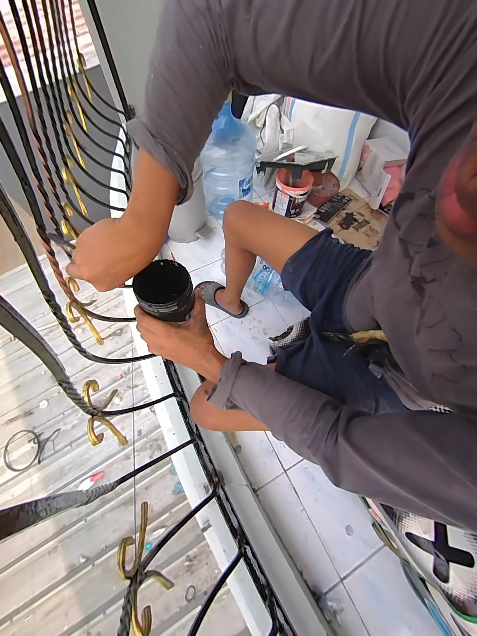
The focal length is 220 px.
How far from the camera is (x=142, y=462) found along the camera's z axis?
5.012ft

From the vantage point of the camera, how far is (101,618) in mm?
1328

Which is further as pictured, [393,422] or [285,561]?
[285,561]

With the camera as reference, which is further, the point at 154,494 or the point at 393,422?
the point at 154,494

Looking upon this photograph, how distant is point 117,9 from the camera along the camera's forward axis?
1149mm

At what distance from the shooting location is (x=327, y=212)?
125.5 cm

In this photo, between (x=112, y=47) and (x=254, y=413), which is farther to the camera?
(x=112, y=47)

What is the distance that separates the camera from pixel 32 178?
0.405 m

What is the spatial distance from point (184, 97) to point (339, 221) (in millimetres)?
1215

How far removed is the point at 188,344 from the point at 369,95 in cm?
36.7

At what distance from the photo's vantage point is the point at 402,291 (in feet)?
1.064

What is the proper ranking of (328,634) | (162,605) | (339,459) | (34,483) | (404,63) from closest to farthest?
(404,63), (339,459), (328,634), (162,605), (34,483)

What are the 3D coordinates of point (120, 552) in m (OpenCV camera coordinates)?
(-0.178, 0.356, 0.338)

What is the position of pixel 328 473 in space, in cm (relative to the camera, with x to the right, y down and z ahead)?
(12.0, 20.9, 29.9)

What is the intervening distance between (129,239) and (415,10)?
0.305 metres

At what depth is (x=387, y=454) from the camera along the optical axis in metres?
0.247

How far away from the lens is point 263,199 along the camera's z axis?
4.403ft

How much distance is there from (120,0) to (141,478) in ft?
9.052

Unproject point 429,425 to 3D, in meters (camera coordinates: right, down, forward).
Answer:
(0.200, 0.113, 0.234)

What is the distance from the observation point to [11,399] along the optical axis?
201.1cm

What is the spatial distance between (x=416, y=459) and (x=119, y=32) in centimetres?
214.7

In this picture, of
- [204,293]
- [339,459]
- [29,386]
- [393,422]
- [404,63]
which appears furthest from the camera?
[29,386]

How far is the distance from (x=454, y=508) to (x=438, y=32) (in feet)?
1.264
